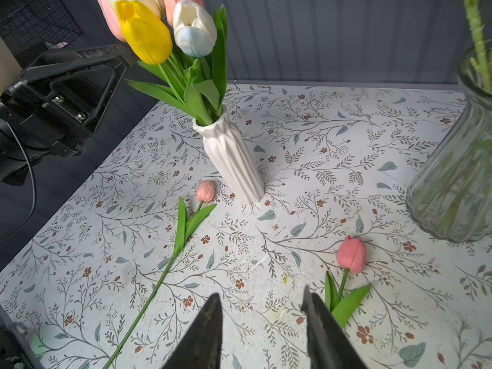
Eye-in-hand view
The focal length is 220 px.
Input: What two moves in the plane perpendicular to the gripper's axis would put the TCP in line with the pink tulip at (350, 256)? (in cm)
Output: Go 11.0 cm to the right and 13.1 cm down.
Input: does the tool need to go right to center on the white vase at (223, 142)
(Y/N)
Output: N
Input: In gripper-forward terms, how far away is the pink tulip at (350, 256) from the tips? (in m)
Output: 0.161 m forward.
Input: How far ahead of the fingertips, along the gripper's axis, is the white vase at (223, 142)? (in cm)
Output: 24.0 cm more.
